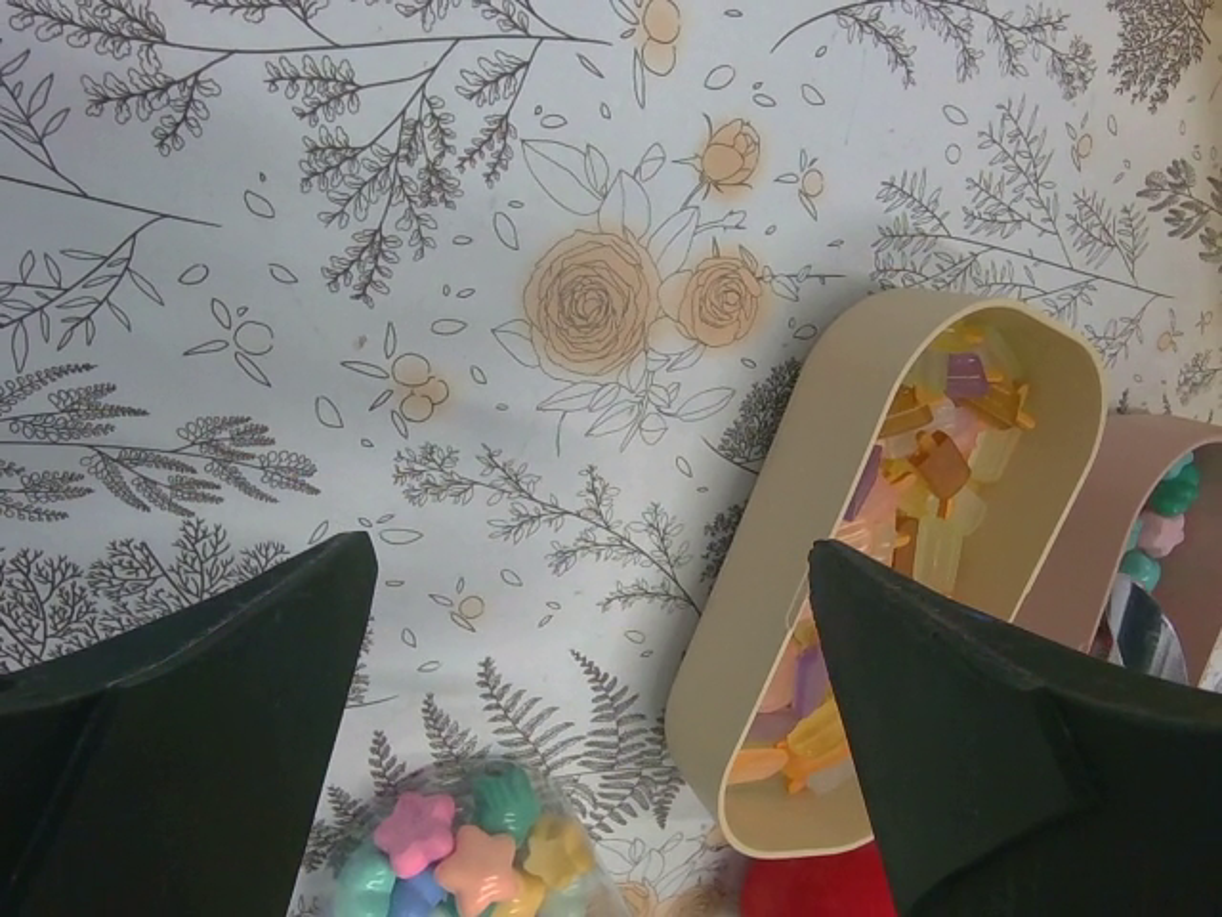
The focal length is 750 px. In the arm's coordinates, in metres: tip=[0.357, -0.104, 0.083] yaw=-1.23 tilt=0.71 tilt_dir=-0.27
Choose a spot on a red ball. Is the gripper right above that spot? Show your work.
Red ball: pixel (816, 887)
Spot straight below the gripper: (487, 464)
Gap right in the image ≈ 0.107 m
Gap up in the image ≈ -0.171 m
Image right, in the arm's axes = (cos(yaw), sin(yaw)) = (cos(-1.23), sin(-1.23)) = (0.334, -0.942)
Image up, in the arm's axes = (-sin(yaw), cos(yaw)) = (0.942, 0.334)
Move = gap right · image right + gap up · image up = 0.107 · (0.334, -0.942) + (-0.171) · (0.942, 0.334) = (-0.125, -0.158) m
New position = tip + move = (0.357, -0.104) + (-0.125, -0.158) = (0.232, -0.262) m
Length of the move = √((-0.125)² + (-0.158)²) = 0.201 m
Lined up (within 0.02 m)? 0.201 ≥ 0.02, so no
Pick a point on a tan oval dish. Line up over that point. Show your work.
Tan oval dish: pixel (863, 354)
Spot straight below the gripper: (487, 464)
Gap right in the image ≈ 0.099 m
Gap up in the image ≈ 0.028 m
Image right, in the arm's axes = (cos(yaw), sin(yaw)) = (cos(-1.23), sin(-1.23)) = (0.334, -0.942)
Image up, in the arm's axes = (-sin(yaw), cos(yaw)) = (0.942, 0.334)
Move = gap right · image right + gap up · image up = 0.099 · (0.334, -0.942) + 0.028 · (0.942, 0.334) = (0.059, -0.084) m
New position = tip + move = (0.357, -0.104) + (0.059, -0.084) = (0.416, -0.188) m
Length of the move = √(0.059² + (-0.084)²) = 0.103 m
Lined up already (within 0.02 m)? 0.103 ≥ 0.02, so no
